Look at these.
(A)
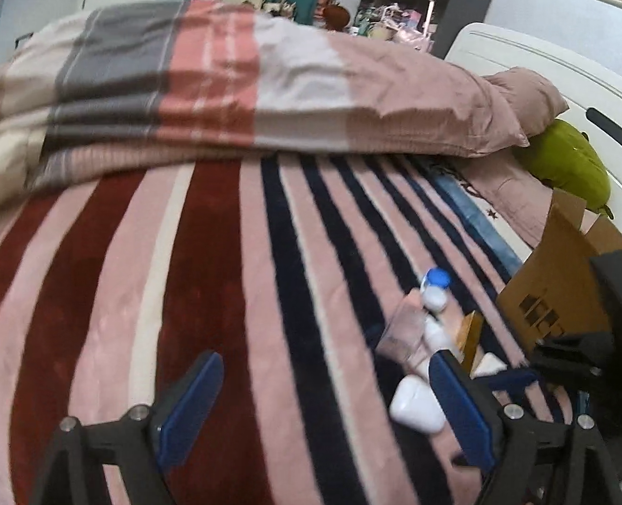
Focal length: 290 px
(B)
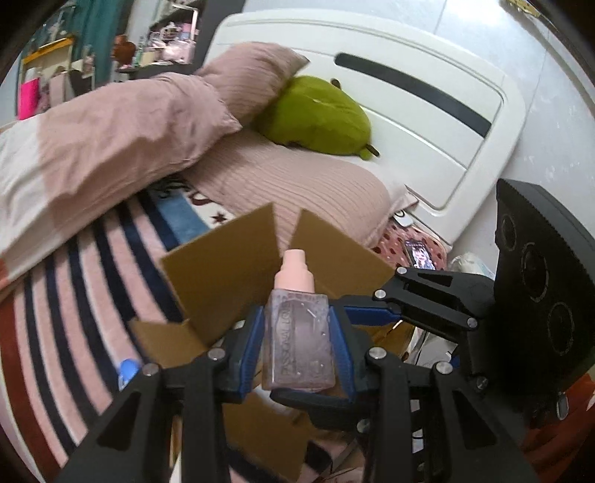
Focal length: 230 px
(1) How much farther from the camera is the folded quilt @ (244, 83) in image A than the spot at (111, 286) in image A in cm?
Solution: 18.5
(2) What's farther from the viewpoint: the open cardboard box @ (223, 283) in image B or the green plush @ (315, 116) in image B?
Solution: green plush
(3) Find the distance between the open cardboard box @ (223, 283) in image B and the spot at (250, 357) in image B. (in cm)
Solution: 14.6
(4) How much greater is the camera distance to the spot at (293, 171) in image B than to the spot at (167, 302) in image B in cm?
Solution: 18.8
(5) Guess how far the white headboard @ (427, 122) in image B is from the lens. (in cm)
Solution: 48.7
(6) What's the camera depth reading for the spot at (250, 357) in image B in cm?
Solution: 8.4
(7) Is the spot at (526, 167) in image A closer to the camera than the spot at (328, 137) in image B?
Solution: no
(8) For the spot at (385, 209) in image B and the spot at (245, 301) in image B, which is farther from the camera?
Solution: spot at (385, 209) in image B
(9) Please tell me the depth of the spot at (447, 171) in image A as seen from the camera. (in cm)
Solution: 63.1
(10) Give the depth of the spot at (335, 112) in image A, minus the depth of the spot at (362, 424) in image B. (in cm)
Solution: 37.0
